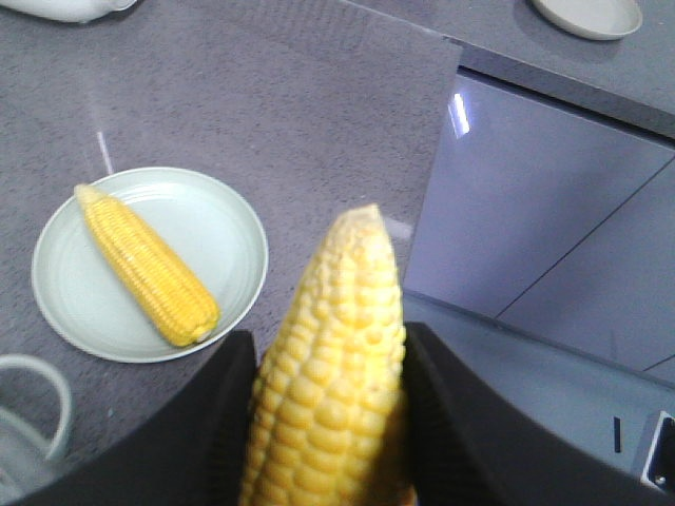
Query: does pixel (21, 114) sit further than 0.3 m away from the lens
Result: yes
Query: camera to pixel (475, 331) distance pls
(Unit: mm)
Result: 1471 mm
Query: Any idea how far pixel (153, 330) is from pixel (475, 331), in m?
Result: 1.193 m
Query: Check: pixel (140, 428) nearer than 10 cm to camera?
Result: yes
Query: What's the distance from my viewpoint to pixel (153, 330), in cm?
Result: 43.8 cm
